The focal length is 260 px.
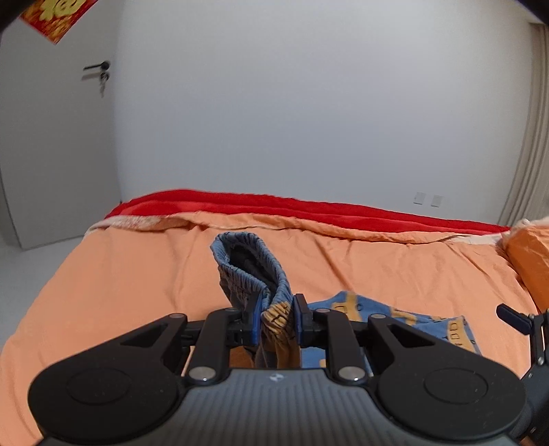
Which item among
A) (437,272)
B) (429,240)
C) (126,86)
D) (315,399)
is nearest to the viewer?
(315,399)

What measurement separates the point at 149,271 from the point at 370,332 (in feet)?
1.148

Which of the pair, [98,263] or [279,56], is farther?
[279,56]

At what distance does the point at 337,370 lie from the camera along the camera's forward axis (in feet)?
0.198

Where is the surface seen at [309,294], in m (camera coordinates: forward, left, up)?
(0.363, -0.041, -0.083)

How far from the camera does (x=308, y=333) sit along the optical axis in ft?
0.315

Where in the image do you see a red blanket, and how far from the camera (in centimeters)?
[309, 206], 61.9 centimeters

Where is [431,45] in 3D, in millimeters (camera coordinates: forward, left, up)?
(1018, -923, 1181)

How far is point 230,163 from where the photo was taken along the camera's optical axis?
4.434 feet

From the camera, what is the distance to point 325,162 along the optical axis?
1.399 m

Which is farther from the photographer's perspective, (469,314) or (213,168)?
(213,168)

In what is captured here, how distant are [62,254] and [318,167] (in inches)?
65.92

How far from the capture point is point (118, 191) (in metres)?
1.350

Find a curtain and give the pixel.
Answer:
(530, 137)

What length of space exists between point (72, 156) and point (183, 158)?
693mm

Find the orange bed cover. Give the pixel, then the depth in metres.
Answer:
[120,274], 0.329 metres

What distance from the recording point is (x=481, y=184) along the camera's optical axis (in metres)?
1.571

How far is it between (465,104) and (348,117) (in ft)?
3.036

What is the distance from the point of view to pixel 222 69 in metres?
1.074

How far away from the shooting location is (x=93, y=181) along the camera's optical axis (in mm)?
1176

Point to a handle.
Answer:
(102, 66)

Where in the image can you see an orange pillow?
[528, 257]
